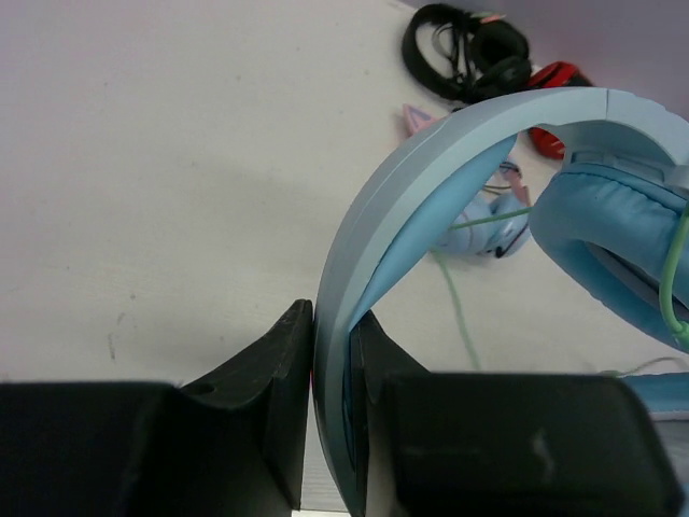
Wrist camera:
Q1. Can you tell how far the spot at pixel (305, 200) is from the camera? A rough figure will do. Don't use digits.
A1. Forty-nine centimetres

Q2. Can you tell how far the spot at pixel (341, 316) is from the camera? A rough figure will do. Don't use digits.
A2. Eleven centimetres

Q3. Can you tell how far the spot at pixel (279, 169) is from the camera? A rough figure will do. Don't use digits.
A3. Forty-eight centimetres

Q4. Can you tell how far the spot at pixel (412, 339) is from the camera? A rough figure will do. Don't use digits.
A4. Forty-nine centimetres

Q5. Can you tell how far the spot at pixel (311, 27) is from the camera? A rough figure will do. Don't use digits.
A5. Fifty-six centimetres

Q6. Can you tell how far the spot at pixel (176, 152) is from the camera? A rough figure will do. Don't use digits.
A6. Forty-four centimetres

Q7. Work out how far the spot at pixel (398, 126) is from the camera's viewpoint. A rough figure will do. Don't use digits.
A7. Fifty-seven centimetres

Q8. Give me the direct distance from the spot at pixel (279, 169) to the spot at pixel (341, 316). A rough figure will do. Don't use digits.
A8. Forty centimetres

